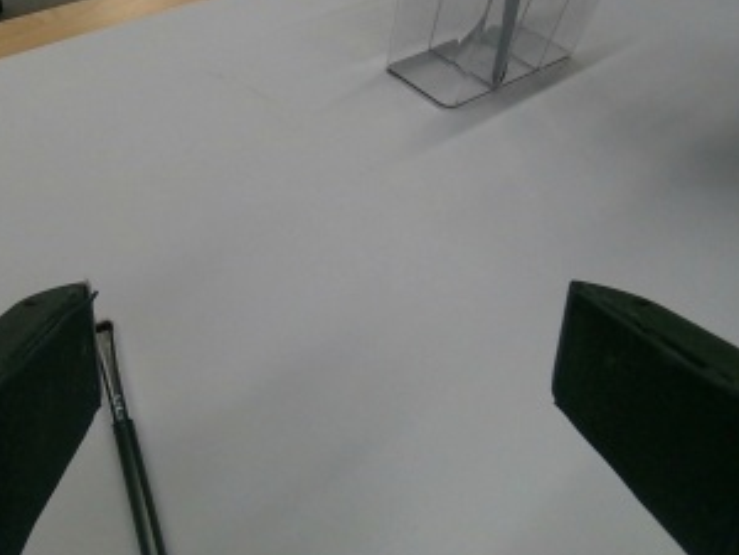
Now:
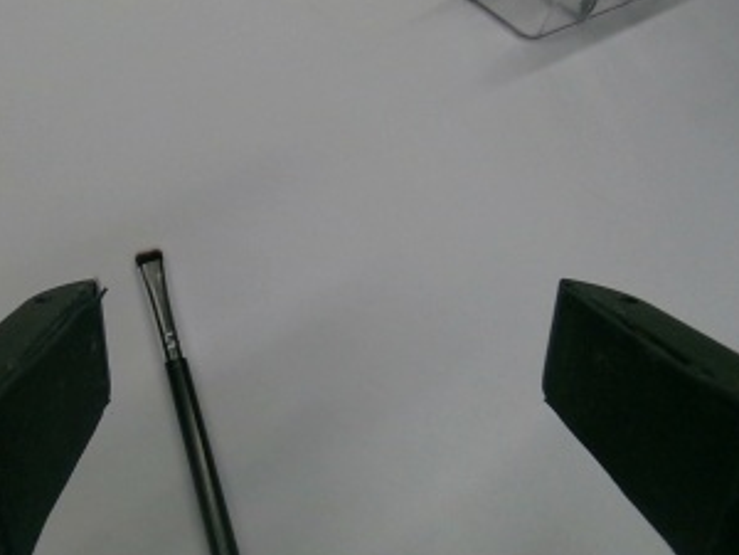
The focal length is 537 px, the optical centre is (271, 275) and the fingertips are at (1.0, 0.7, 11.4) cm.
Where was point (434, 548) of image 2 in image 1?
out of view
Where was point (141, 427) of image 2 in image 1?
[92, 491]
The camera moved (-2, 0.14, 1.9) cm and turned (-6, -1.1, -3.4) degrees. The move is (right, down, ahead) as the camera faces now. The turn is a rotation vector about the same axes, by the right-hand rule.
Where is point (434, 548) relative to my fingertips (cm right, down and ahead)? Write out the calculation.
Same point in image 1: out of view, so can't triangulate
Depth ≈ 15.0 cm
Right of the camera = (x - centre x) * depth / focal length = (434 - 271) * 15.0 / 537 = 4.6 cm
Down from the camera = (y - centre y) * depth / focal length = (548 - 275) * 15.0 / 537 = 7.6 cm
Offset = (right, down, depth) - fingertips = (4.6, 7.6, 15.0) - (1.0, 0.7, 11.4) = (3.6, 6.9, 3.6) cm
If I closed now, would that point be between the fingertips? no
